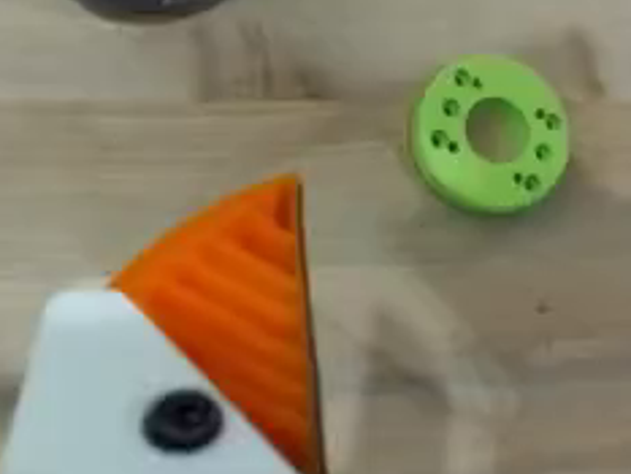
From where the picture was taken, the spot at (399, 318) is about 539 millimetres away.
The spot at (410, 155) has a depth from the camera of 561 millimetres.
The vector from the spot at (410, 155) to the spot at (583, 440) has a length of 185 millimetres.
From the viewpoint of this photo, the spot at (274, 144) is 543 millimetres away.
Of the two, the spot at (551, 20) and the spot at (158, 209), the farther is the spot at (551, 20).
